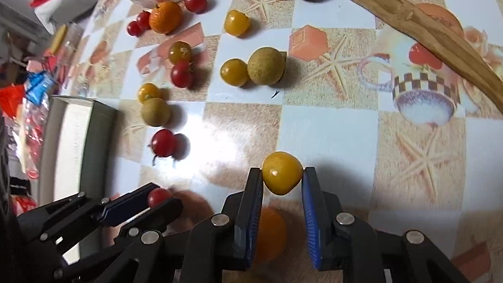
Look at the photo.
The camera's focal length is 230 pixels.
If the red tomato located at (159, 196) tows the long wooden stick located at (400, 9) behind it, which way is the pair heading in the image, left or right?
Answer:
left
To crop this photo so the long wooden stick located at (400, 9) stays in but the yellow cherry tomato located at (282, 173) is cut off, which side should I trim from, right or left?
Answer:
left
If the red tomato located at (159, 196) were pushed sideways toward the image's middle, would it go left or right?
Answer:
right
